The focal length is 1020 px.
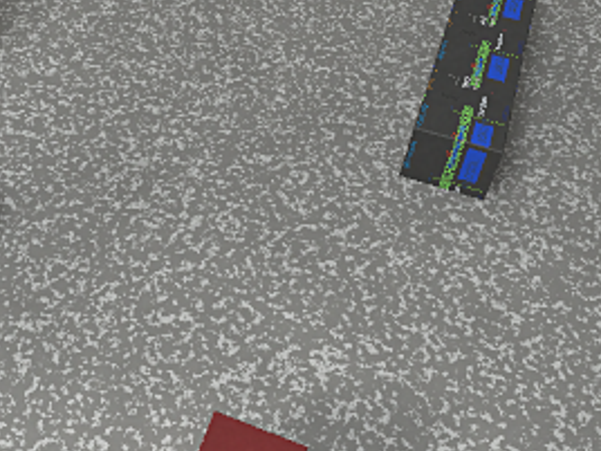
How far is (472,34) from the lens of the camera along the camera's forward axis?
0.681 meters

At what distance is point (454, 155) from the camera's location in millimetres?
618

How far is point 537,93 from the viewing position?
714mm

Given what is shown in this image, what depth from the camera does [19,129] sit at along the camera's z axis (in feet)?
2.022

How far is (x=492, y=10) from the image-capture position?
0.704 metres

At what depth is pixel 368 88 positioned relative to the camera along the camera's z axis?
2.274 ft

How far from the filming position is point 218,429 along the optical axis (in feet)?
1.481
